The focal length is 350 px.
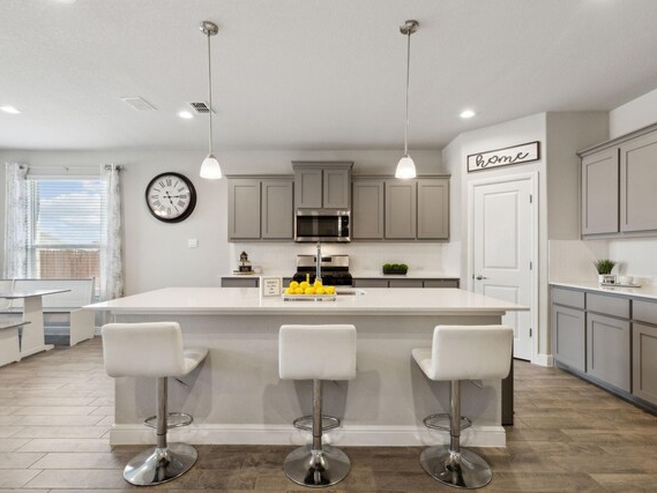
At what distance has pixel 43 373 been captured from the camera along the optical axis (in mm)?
3387

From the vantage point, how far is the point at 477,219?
428 cm

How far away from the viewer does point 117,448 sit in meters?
2.16

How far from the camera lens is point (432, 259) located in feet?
16.8

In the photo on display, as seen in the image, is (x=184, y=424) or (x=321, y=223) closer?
(x=184, y=424)

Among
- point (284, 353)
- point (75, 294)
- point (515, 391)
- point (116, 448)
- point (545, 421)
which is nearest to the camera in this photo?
point (284, 353)

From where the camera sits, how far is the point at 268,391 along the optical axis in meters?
2.25

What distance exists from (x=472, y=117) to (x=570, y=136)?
1.01 metres

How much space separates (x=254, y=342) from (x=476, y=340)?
4.34 feet

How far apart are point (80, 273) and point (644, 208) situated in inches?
267

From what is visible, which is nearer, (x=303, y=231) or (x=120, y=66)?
(x=120, y=66)

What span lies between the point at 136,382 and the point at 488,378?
83.2 inches

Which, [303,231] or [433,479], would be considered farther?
[303,231]

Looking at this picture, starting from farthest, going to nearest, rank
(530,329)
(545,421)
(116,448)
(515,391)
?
(530,329) > (515,391) > (545,421) > (116,448)

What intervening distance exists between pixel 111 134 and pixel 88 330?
2.63 metres

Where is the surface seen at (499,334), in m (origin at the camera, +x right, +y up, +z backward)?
(0.87, -0.45, -1.81)

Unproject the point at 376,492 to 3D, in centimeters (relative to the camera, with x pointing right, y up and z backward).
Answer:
(25, -127, -181)

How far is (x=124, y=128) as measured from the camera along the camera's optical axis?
418 cm

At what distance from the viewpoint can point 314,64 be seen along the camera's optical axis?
2.73m

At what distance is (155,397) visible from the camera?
7.34ft

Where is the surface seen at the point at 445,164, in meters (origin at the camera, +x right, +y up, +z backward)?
(1.67, 1.18, -5.04)

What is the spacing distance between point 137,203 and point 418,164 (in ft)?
13.8

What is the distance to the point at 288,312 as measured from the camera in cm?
209
